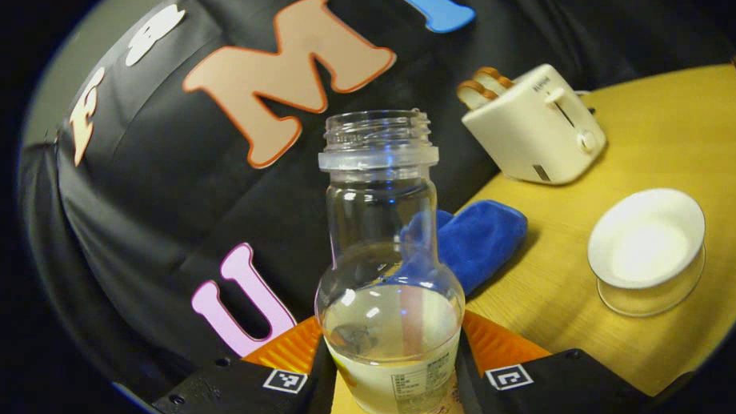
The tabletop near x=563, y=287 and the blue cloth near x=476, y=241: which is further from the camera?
The blue cloth.
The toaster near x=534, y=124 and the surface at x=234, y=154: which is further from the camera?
The surface at x=234, y=154.
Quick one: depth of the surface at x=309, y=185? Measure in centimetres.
49.0 cm.
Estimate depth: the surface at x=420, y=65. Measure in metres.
0.443 m.
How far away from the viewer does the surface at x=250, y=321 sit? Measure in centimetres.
52.0 cm.
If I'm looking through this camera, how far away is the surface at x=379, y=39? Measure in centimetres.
42.8 cm.
